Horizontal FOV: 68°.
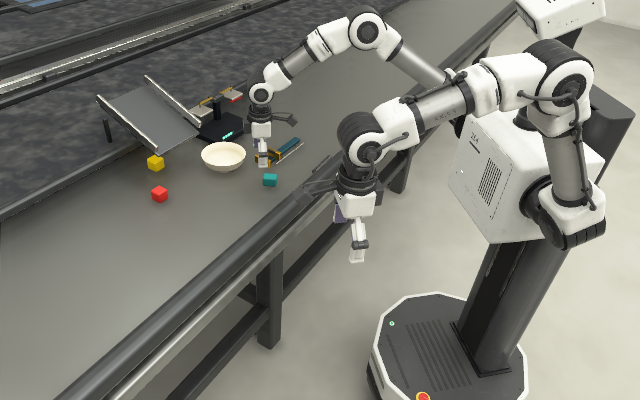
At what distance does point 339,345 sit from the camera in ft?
6.61

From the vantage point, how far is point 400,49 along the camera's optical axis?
1.23 meters

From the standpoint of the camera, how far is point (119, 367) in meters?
0.91

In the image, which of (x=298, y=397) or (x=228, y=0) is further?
(x=228, y=0)

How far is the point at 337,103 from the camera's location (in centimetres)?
189.5

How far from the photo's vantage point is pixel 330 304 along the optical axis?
2.18 m

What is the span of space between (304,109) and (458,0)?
1.92m

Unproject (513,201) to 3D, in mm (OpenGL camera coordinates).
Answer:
(441, -3, -1085)

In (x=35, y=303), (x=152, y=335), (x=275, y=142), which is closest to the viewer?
(x=152, y=335)

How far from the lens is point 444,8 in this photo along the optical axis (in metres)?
3.00

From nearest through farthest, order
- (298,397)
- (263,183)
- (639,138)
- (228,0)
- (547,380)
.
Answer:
(263,183)
(298,397)
(547,380)
(228,0)
(639,138)

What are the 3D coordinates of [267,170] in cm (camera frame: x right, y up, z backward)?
(-16.6, 9.3, -150.6)

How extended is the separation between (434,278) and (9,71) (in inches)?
81.45

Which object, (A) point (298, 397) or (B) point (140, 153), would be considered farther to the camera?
(A) point (298, 397)

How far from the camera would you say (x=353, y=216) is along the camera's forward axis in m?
0.79

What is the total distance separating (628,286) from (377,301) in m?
1.31

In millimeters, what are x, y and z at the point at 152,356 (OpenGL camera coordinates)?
(-354, -331, -1006)

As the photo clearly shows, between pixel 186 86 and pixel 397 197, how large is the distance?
1.48 metres

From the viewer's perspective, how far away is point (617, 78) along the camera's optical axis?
4543 mm

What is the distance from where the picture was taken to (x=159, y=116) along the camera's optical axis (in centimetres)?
143.9

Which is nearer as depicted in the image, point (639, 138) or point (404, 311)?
point (404, 311)

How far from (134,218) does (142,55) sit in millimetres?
1005

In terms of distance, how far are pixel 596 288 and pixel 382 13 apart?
1.83 meters
